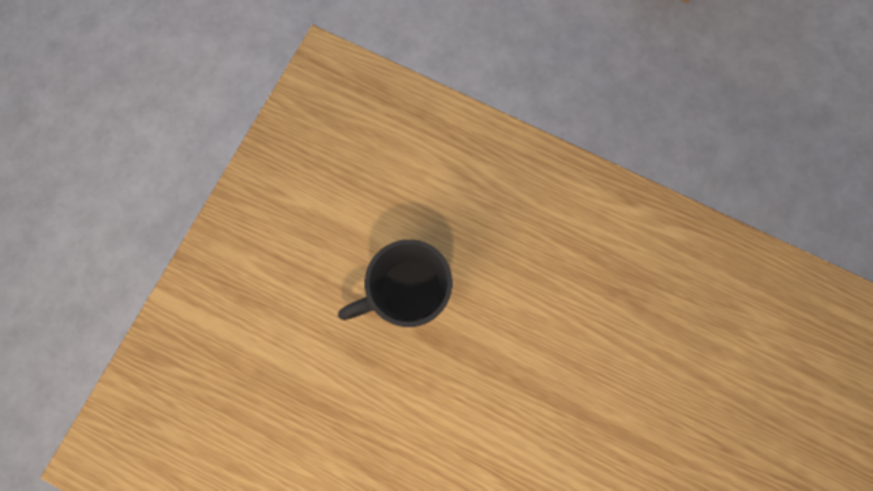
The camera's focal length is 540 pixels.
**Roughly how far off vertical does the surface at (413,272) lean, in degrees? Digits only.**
90

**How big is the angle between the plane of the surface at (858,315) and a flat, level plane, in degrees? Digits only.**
0

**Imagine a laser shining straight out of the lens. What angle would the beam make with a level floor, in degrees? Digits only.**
79

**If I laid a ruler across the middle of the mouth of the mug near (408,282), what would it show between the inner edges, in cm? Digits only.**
6.8

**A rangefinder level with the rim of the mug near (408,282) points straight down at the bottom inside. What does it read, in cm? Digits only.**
5.8

